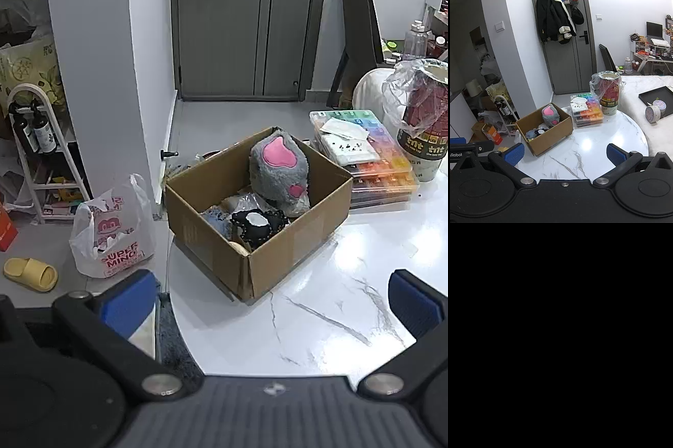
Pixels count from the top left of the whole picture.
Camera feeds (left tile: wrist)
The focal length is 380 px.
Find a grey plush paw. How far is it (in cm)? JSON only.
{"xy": [278, 169], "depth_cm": 49.9}
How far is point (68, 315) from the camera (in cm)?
8.0
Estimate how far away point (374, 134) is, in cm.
65.6
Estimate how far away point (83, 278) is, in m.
1.202
